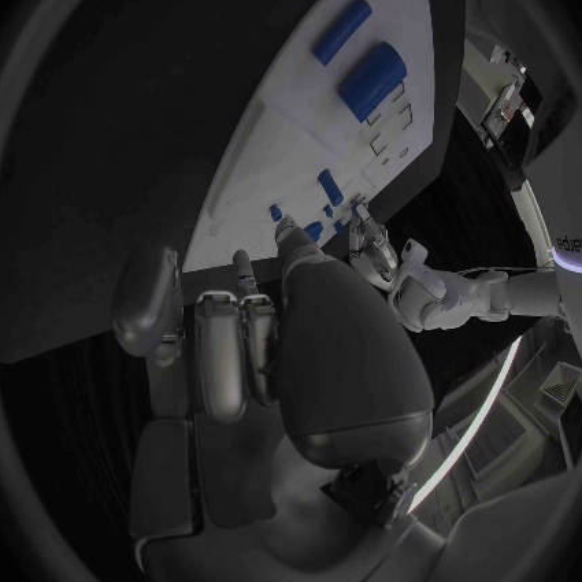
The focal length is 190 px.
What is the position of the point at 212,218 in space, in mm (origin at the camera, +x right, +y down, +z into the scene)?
(-80, -59, 172)

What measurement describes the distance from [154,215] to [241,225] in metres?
0.114

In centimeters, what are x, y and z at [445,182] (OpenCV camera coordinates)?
(120.7, -65.9, 102.9)

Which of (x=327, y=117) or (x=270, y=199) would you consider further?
(x=270, y=199)

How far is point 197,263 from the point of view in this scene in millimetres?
249

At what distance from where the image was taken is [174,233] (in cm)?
18.3

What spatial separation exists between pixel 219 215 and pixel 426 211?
1.541 m

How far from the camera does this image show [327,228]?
425 millimetres

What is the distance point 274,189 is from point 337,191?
0.075 meters

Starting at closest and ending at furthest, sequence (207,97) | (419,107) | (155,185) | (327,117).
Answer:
(207,97), (155,185), (327,117), (419,107)

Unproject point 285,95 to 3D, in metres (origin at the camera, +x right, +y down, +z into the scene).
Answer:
(-0.004, -0.125, 0.114)

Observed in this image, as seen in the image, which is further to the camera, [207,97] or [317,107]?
[317,107]

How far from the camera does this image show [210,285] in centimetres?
34.1

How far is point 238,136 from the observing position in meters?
0.126

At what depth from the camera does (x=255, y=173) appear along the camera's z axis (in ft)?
0.510

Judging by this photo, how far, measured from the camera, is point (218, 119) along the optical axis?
11.2 centimetres

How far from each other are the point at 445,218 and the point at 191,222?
1.710m

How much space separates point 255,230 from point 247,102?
0.535 ft

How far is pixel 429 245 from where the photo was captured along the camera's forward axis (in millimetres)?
1109

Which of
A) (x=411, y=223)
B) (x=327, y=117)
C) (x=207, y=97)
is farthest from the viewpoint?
(x=411, y=223)

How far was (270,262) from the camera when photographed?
0.415 metres

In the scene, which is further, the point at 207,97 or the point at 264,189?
the point at 264,189

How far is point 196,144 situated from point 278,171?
0.082m
